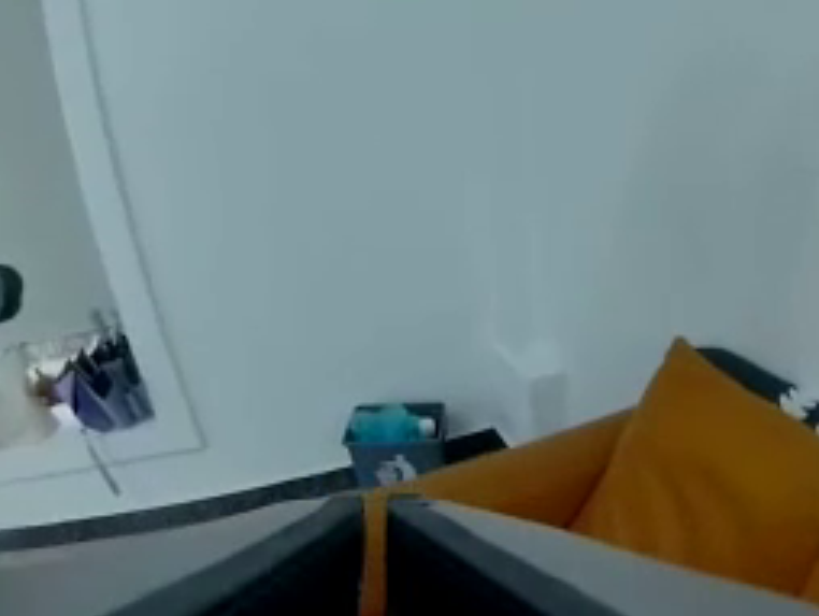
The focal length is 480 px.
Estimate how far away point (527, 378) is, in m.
1.228
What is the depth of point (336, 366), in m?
1.339
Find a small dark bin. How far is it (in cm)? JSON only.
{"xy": [378, 462], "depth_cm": 124.5}
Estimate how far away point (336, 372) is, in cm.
134.2
